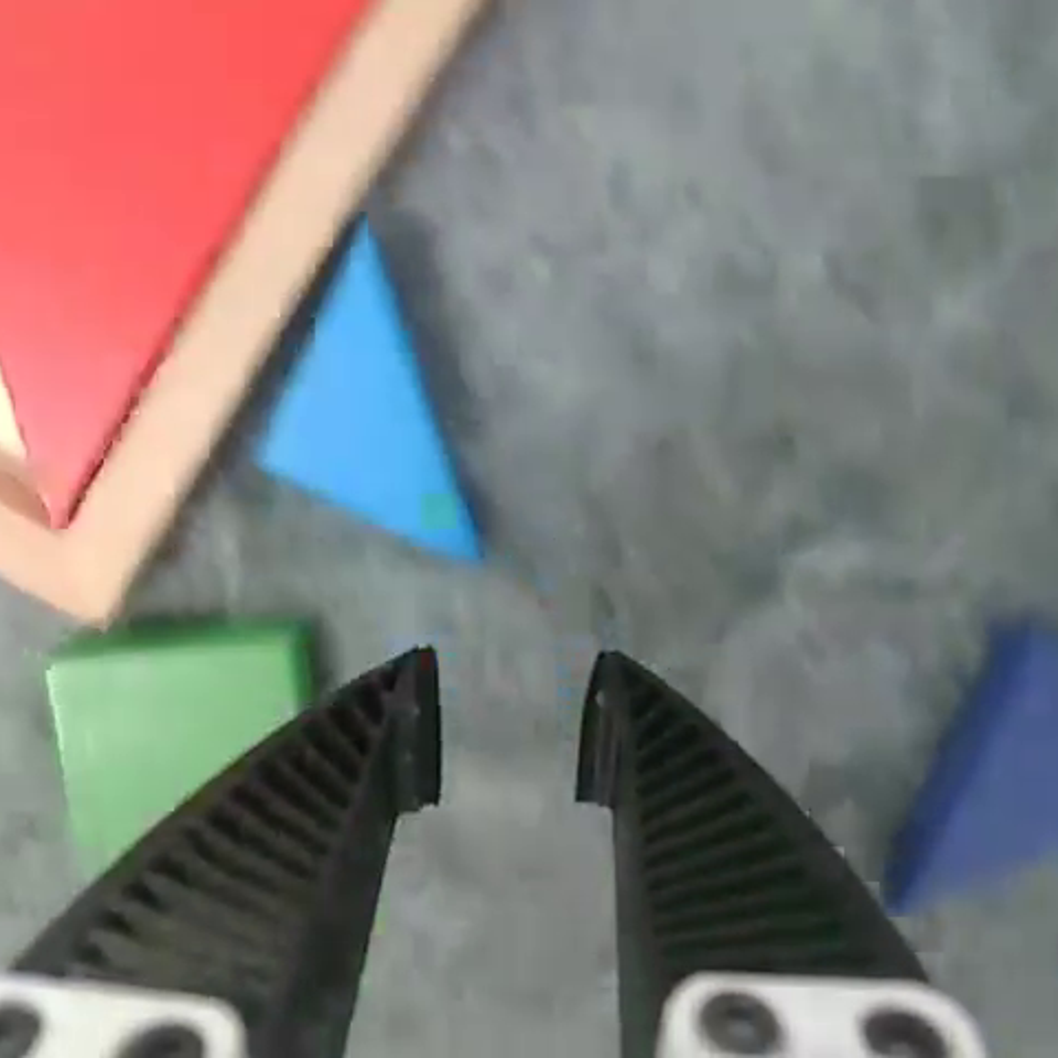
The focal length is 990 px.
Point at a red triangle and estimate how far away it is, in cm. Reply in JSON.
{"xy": [102, 133], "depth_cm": 12.2}
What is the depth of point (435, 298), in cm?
14.0
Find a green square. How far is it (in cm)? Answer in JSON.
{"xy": [155, 706], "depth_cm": 14.3}
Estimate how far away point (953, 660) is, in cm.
15.5
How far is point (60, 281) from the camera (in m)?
0.125
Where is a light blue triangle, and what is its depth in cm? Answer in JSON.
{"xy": [351, 430], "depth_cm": 13.4}
